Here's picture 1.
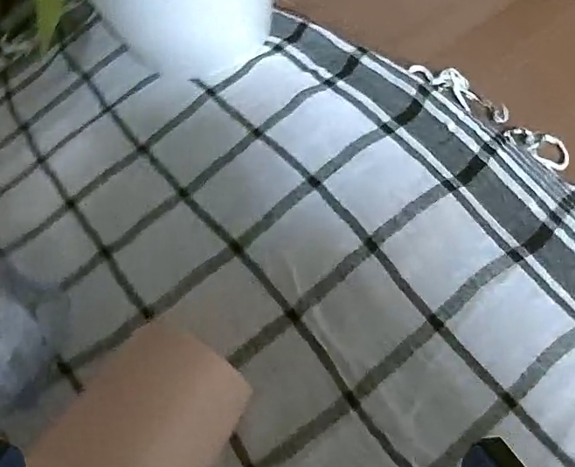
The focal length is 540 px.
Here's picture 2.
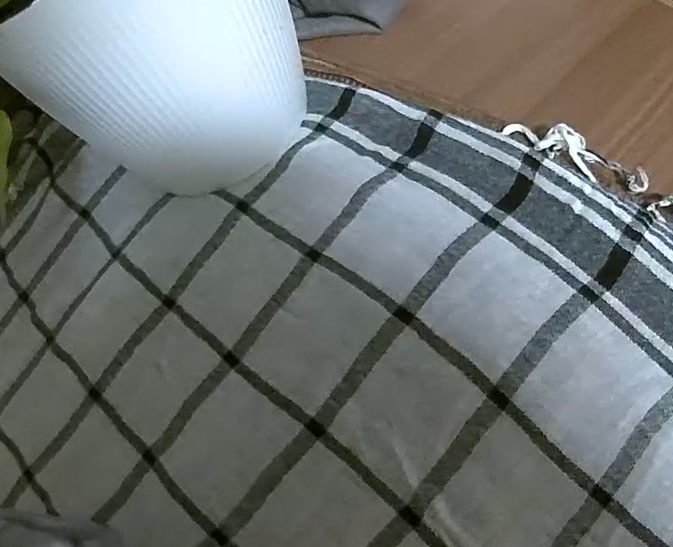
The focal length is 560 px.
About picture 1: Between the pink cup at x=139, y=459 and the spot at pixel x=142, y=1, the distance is 267 millimeters.
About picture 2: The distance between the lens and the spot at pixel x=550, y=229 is 235 millimeters.
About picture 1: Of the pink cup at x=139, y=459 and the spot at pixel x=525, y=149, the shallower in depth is the pink cup at x=139, y=459.
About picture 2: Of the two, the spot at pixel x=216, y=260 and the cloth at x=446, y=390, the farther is the spot at pixel x=216, y=260.
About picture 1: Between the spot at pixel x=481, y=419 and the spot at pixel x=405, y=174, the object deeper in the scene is the spot at pixel x=405, y=174.
